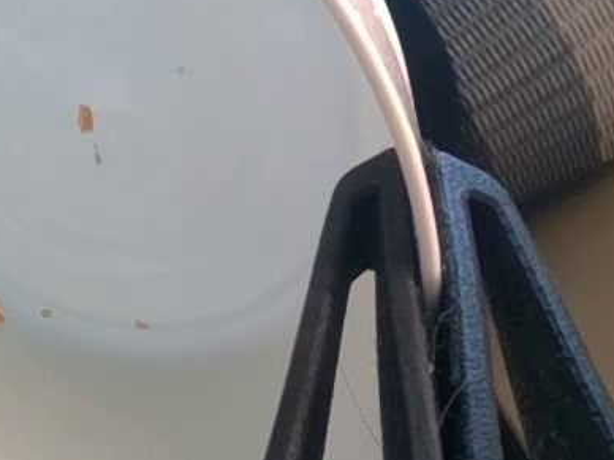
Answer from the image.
Question: Point x=124, y=304 is less than 10 inches from camera, true? Yes or no?
Answer: Yes.

Question: Along the viewing direction, how far away is point x=187, y=302?
Answer: 8 inches.

Question: Verify: point x=252, y=416 has smaller depth from the camera than point x=535, y=125. Yes or no?
Answer: Yes.

